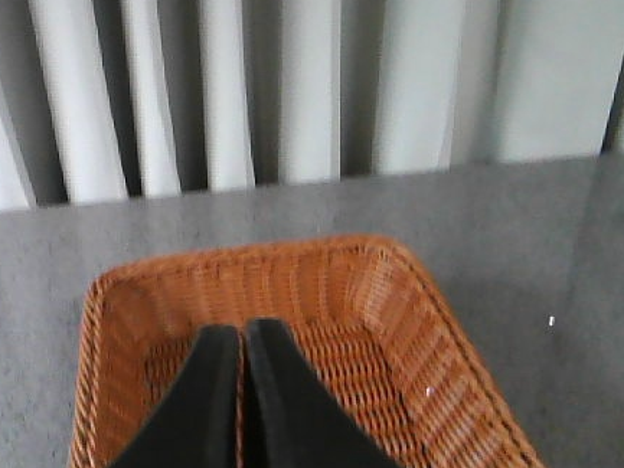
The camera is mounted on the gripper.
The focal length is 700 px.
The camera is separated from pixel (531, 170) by 78.8 centimeters.
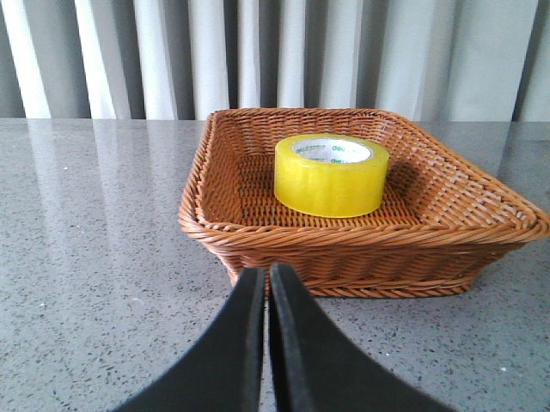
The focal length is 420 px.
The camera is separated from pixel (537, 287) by 32.0 centimeters.
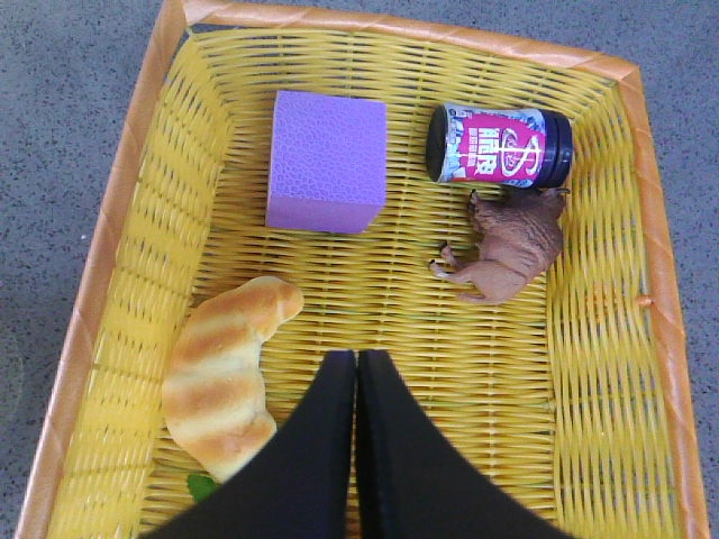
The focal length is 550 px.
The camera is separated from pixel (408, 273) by 33.9 centimeters.
